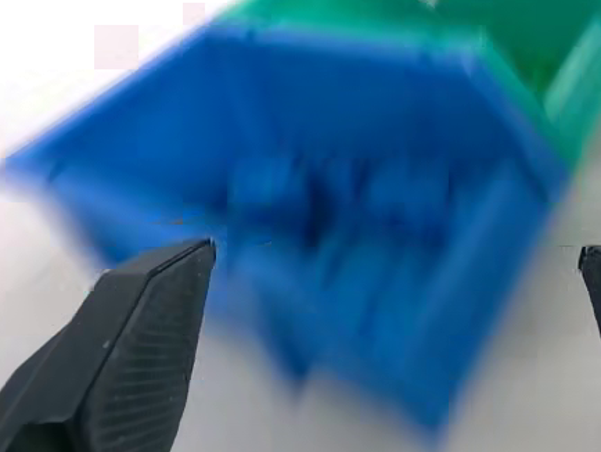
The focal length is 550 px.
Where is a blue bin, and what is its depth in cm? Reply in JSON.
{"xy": [374, 193], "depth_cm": 22.7}
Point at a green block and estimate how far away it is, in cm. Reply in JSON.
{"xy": [571, 72], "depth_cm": 23.4}
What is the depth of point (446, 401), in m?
0.16
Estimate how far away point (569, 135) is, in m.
0.22
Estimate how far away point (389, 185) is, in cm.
22.7
